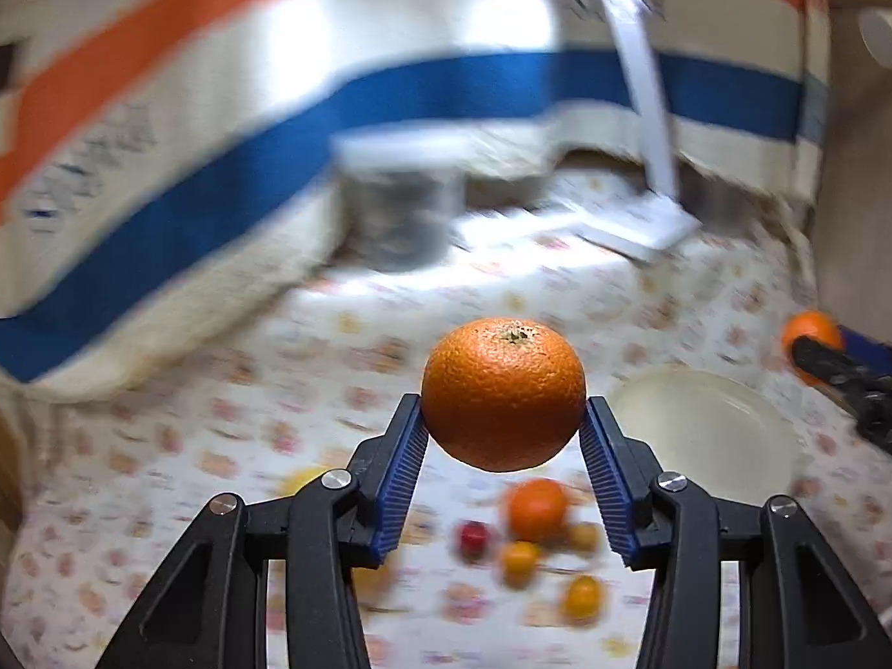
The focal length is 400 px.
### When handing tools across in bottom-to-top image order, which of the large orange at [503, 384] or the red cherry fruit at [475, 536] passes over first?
the red cherry fruit

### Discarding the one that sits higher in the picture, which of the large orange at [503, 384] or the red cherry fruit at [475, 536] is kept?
the red cherry fruit

